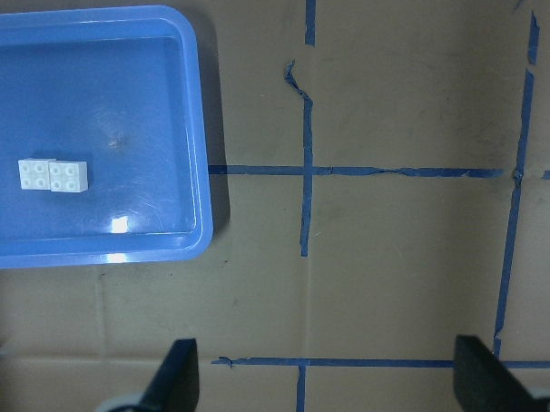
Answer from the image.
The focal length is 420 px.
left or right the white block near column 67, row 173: left
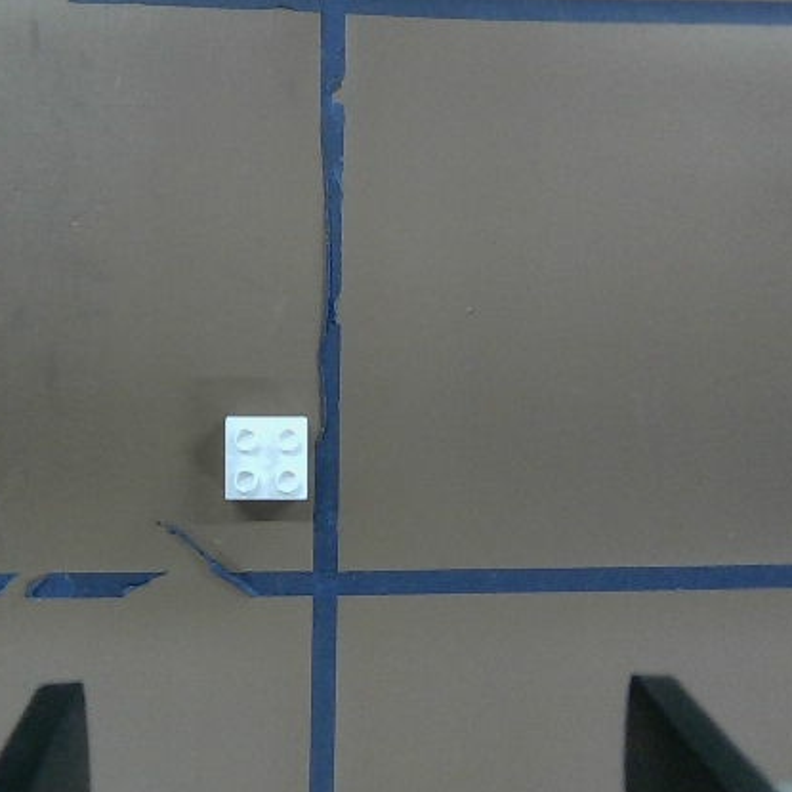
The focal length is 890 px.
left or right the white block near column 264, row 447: left
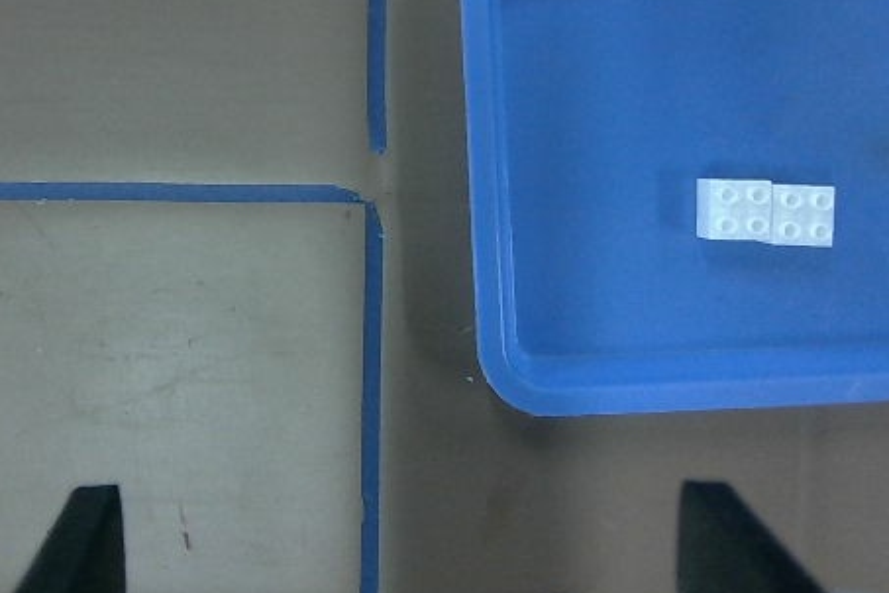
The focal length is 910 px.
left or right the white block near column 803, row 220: right
